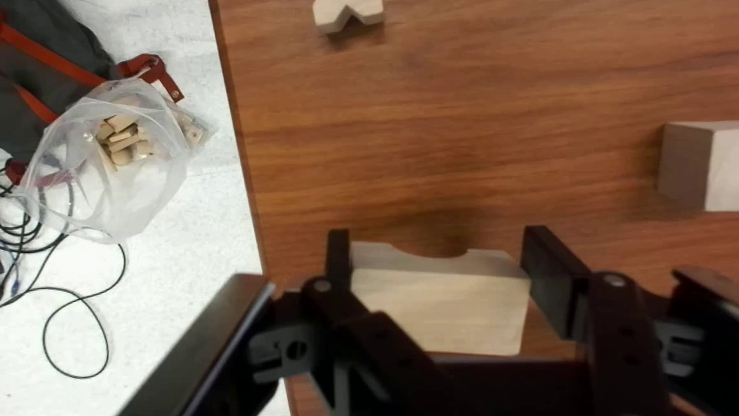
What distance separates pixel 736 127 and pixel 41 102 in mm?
1025

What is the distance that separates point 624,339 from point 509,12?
127 millimetres

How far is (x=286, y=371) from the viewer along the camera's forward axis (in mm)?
115

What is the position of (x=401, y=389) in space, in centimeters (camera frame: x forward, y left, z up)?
(8.2, -0.6, -3.2)

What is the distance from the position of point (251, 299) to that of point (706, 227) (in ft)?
0.591

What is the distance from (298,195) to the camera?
19.5cm

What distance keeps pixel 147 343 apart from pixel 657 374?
115.0cm

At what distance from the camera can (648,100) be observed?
7.03 inches

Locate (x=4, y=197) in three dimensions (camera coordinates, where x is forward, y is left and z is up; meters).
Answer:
(0.976, 0.772, 0.022)

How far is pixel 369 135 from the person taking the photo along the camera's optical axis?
188 mm

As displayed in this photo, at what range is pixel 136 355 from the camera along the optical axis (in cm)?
106.3

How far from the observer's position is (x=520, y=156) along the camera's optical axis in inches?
7.34

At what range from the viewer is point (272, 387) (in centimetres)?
11.8

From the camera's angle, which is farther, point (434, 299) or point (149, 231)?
point (149, 231)

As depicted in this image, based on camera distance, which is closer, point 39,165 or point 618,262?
point 618,262

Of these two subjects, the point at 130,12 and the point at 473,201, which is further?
the point at 130,12

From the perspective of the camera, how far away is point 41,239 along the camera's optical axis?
1.001m

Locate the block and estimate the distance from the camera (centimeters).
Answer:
[445, 303], 14.7 centimeters
